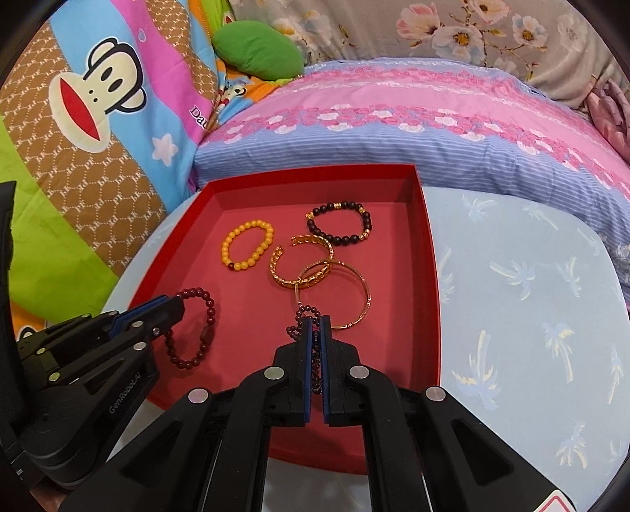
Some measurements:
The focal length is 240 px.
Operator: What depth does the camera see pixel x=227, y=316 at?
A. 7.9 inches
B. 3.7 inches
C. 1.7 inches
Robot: A.
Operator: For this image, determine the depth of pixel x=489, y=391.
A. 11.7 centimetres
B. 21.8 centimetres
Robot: A.
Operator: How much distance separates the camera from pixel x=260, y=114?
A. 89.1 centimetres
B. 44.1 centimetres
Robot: B.
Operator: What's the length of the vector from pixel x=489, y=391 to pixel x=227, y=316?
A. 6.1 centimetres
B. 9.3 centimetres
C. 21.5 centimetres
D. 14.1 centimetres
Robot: C.
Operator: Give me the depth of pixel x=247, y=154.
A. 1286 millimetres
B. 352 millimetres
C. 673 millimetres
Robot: B.
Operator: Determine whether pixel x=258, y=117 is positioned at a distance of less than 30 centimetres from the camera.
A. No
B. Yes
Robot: A.
